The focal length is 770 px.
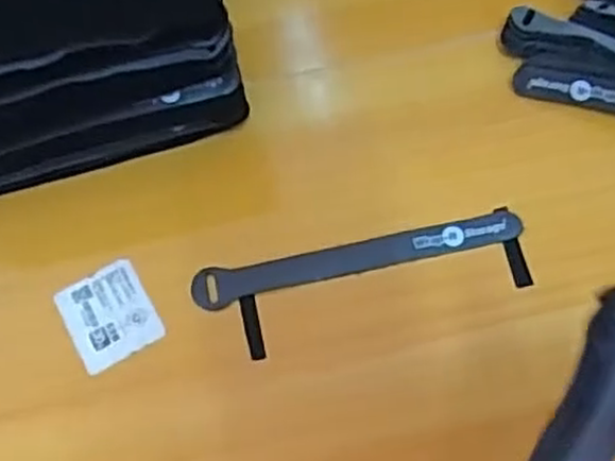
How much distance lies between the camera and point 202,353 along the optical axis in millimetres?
451

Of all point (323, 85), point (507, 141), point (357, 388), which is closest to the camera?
point (357, 388)

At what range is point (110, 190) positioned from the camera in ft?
1.688

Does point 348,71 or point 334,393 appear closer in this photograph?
point 334,393

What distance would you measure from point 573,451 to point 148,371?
0.922 ft

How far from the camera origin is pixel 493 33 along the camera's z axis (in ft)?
1.739

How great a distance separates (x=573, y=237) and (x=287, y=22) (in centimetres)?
25.7

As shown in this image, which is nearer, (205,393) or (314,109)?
(205,393)

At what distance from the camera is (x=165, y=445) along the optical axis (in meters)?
0.436

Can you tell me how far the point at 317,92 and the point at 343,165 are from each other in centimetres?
6.1

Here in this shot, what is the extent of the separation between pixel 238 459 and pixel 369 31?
31.0 centimetres

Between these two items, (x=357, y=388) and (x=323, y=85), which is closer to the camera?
(x=357, y=388)

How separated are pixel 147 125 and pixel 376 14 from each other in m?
0.187

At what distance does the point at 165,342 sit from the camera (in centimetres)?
45.6

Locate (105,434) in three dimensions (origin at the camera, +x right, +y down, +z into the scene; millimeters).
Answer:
(-114, 116, 439)

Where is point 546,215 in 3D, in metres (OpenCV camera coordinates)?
(0.147, -0.009, 0.464)

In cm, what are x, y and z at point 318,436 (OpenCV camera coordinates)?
(0.6, 11.6, 42.8)

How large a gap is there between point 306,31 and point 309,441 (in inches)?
11.55

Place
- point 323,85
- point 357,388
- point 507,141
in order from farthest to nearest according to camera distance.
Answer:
point 323,85
point 507,141
point 357,388

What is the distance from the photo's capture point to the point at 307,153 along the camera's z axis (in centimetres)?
51.6

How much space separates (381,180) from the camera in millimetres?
499

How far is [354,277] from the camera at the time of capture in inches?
18.26

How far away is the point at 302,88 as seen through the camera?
1.773 ft
